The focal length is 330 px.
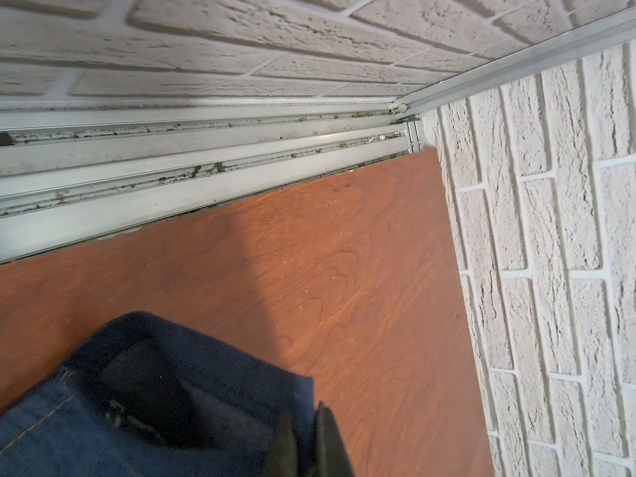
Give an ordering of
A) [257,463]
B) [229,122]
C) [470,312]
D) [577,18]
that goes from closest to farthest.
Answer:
[257,463] → [229,122] → [577,18] → [470,312]

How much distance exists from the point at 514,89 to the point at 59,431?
616 mm

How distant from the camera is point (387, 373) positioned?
40.2cm

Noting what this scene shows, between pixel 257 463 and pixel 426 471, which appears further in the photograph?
pixel 426 471

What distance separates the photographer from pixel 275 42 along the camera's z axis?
0.651 ft

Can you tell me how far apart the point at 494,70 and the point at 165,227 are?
48.9cm

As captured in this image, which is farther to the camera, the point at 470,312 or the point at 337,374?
the point at 470,312

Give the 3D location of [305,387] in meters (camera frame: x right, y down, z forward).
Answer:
(-0.004, 0.038, 0.092)

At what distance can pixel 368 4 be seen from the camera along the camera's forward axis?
0.18 metres

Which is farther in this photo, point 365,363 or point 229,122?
point 365,363

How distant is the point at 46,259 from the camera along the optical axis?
0.16 meters

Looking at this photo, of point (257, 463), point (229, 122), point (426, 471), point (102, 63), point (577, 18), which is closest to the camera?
point (257, 463)

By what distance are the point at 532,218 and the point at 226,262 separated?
0.50m

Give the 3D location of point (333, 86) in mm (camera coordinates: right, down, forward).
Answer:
(15, -151, 351)

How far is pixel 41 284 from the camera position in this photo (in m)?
0.16

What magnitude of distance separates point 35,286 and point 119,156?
0.316ft

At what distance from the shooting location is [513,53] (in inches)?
17.52

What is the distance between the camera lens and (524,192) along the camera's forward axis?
21.00 inches

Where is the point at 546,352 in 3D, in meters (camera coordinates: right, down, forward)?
(0.385, 0.179, 0.576)

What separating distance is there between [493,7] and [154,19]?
240 millimetres

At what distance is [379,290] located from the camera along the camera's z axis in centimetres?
40.4

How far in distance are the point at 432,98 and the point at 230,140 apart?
1.278ft

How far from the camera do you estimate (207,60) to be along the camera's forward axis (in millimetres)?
198
